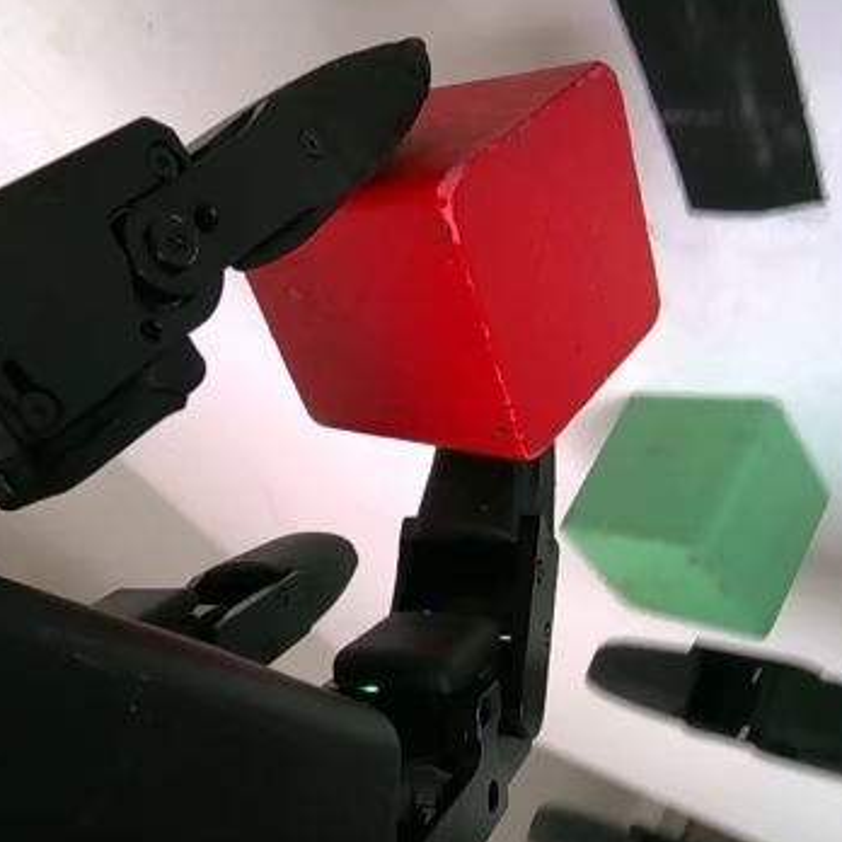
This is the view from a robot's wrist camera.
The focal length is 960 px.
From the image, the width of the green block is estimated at 6.3 cm.
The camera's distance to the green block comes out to 24.8 cm.
